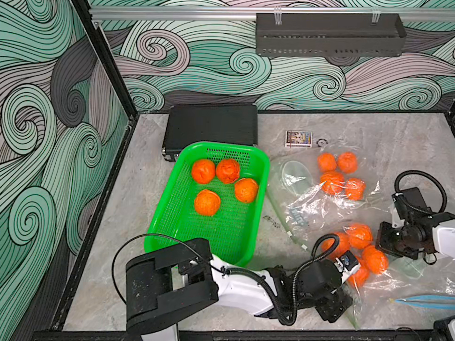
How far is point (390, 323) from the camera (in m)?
0.795
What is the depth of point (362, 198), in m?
0.993
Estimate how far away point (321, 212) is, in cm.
94.9
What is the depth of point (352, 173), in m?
1.054
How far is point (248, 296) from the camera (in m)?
0.539
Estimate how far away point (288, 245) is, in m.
0.918
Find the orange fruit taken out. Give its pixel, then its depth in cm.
(203, 170), 98.7 cm
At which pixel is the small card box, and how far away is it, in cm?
(294, 139), 113.5 cm
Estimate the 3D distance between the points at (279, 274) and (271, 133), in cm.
59.3
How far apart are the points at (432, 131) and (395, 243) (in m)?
0.546
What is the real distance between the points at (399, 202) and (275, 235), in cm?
35.2
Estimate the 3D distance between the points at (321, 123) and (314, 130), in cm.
4.7
